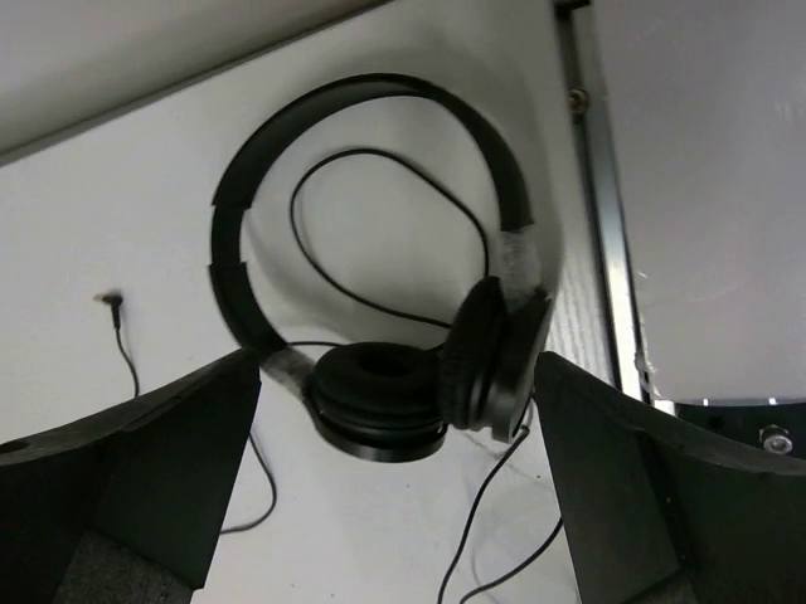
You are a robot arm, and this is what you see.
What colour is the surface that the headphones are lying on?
White
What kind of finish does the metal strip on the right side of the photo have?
Smooth and shiny
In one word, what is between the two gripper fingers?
Headphones
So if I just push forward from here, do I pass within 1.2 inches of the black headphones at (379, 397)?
No
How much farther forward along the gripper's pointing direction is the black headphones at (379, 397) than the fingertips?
Close to 0.9 inches.
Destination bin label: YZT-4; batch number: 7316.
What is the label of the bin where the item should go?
The item should go in the bin labelled YZT-4.
